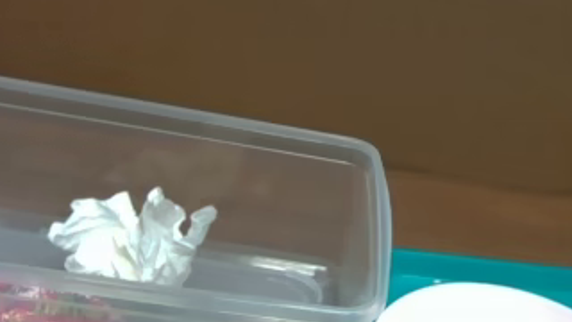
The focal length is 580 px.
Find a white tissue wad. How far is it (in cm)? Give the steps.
Location: (131, 245)
Edges: (53, 223), (202, 241)
Span in the image = √((202 − 53)² + (241 − 223)²) = 150 px
Real span ≈ 8.9 cm
Depth = focal length × real span ÷ span in the image = 580 × 8.9 ÷ 150 = 34.4 cm
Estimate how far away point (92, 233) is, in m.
0.33
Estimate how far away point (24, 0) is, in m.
0.53
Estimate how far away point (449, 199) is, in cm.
58.6
